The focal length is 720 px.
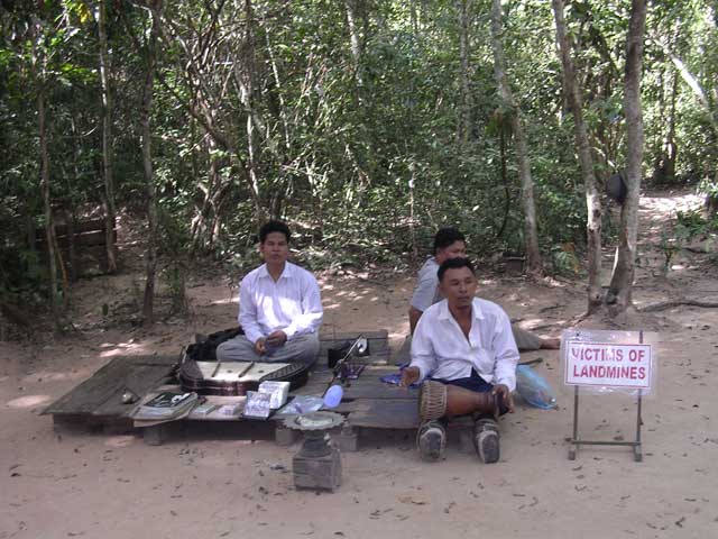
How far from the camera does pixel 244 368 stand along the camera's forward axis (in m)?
4.88

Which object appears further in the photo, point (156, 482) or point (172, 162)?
point (172, 162)

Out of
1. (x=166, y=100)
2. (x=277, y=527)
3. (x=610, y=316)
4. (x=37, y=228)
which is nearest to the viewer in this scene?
(x=277, y=527)

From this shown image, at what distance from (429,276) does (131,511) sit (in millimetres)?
2568

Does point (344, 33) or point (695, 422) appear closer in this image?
point (695, 422)

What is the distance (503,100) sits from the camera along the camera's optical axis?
8.41m

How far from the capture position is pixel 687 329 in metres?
6.39

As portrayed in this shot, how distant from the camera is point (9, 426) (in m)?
4.96

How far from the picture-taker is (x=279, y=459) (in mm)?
4121

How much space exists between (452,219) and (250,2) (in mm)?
3672

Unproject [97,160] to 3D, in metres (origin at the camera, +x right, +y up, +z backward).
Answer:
(-4.25, 1.77, -11.61)

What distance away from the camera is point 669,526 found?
312 cm

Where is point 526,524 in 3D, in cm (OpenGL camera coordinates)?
(75, -114, -319)

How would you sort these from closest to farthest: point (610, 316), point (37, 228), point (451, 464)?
1. point (451, 464)
2. point (610, 316)
3. point (37, 228)

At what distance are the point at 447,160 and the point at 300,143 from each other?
6.35 ft

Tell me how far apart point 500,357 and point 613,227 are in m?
7.47

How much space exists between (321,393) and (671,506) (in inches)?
89.5

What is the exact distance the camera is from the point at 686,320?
6660 mm

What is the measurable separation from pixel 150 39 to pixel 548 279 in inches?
205

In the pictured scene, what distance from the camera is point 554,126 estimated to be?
10227 mm

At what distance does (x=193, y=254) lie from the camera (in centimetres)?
970

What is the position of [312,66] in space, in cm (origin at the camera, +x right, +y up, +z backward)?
(-60, 262, -926)

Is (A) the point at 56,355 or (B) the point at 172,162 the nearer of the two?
(A) the point at 56,355
